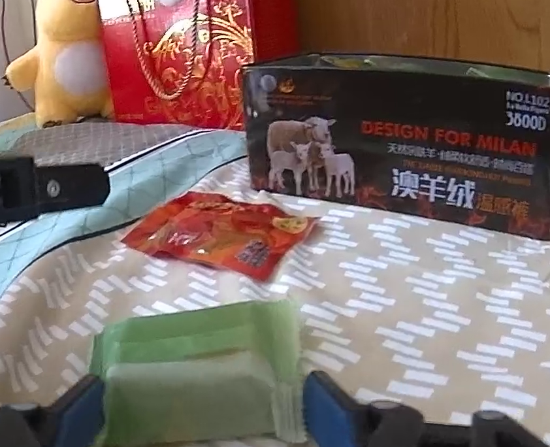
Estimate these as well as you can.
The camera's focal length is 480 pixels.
Depth of the surface at (3, 330) minus depth of the green snack packet at (196, 378) in m? Just the number.
0.056
Based on this photo, what's the distance between the bed at (444, 306) and the green snack packet at (196, 378) in m? Just the number.
0.120
The surface at (292, 46) and the surface at (269, 242): distance in m? Just the number.
0.339
Can you tell me whether the surface at (161, 15) or the bed at (444, 306) is closer to the camera?
bed at (444, 306)
